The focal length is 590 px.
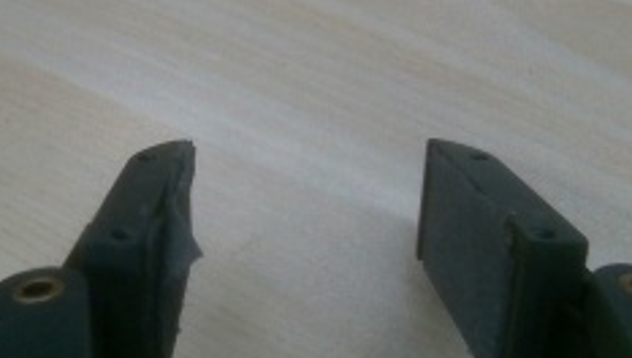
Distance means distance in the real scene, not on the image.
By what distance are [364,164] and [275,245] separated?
0.088 ft

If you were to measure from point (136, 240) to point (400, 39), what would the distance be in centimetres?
9.5

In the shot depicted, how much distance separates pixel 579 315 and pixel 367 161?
0.221 ft

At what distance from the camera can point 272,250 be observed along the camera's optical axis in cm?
12.6

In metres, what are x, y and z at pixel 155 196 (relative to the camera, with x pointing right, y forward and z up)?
(-0.022, 0.080, -0.002)

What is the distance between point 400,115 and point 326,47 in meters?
0.025

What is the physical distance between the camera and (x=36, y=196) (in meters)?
0.133

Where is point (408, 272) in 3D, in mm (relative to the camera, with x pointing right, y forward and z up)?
(18, 124, -19)

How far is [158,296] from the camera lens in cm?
7.4

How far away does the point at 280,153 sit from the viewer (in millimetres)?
134

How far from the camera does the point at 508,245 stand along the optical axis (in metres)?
0.073

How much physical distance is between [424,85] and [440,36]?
1.4cm

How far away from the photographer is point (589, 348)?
6.9 centimetres

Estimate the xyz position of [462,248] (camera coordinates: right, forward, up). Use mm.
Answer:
(20, 86, -10)

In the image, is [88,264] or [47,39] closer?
[88,264]

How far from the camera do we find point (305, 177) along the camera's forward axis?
132 mm

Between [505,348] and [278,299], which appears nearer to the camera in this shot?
[505,348]

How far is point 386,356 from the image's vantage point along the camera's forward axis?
118mm

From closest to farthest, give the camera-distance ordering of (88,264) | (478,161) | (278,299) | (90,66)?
(88,264)
(478,161)
(278,299)
(90,66)

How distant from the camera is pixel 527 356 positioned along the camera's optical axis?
0.246 ft

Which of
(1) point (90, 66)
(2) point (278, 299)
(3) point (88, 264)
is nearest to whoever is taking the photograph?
(3) point (88, 264)

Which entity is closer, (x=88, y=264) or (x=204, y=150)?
(x=88, y=264)

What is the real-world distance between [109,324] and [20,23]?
0.380 feet
